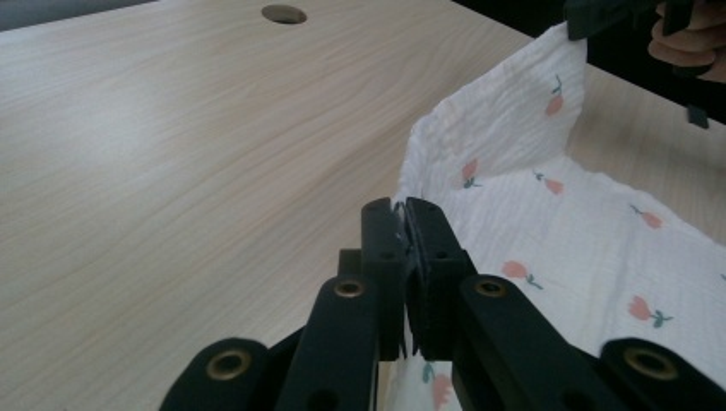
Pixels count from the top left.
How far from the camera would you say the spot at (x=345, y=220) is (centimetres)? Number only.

23.4

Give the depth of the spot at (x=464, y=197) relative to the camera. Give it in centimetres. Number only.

25.8

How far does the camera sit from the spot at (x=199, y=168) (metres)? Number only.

0.239

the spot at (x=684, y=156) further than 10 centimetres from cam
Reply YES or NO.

YES

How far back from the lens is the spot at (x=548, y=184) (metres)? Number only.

0.290

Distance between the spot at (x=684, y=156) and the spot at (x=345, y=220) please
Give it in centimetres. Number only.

35.9

